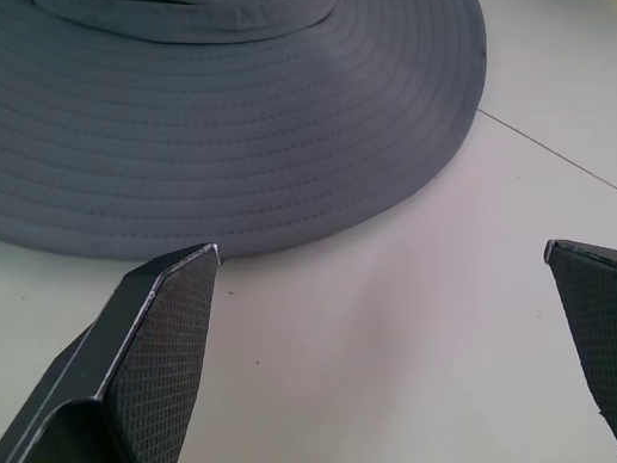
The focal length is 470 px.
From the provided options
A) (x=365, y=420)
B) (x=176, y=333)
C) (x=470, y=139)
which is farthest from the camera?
(x=470, y=139)

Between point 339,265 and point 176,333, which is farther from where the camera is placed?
point 339,265

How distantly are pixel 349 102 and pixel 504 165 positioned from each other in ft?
0.257

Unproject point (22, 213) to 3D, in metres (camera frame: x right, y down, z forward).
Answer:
(-0.086, -0.006, 0.141)

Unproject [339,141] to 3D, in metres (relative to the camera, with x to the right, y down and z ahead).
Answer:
(0.012, -0.034, 0.177)

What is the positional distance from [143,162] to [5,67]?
0.202 feet

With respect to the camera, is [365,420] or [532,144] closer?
[365,420]

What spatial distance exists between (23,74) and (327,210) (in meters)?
0.116

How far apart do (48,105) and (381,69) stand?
0.131m

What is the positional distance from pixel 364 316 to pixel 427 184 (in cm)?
6.6

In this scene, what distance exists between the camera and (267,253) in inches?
6.06

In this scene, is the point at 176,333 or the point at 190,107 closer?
the point at 176,333

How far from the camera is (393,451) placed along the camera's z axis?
0.137 m

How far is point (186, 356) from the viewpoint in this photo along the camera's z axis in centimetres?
7.9

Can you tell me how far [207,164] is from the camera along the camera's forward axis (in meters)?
0.162

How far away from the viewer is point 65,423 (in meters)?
0.054

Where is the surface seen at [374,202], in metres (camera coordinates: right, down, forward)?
(0.024, -0.011, 0.170)

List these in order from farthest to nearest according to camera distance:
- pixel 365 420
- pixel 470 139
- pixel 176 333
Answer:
pixel 470 139 > pixel 365 420 > pixel 176 333

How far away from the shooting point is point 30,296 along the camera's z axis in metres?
0.131

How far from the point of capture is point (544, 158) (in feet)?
0.723

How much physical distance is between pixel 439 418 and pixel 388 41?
162 mm

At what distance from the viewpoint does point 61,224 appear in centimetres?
14.1

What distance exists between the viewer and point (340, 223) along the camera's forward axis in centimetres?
16.2
